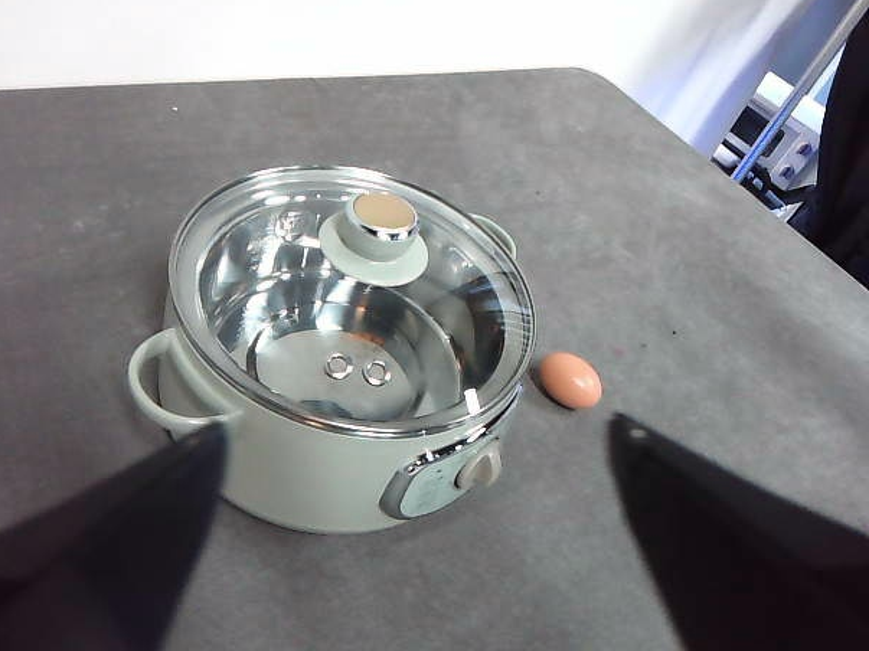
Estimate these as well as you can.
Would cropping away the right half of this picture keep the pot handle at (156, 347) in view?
Yes

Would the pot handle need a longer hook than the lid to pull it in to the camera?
No

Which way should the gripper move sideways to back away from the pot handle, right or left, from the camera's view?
Right

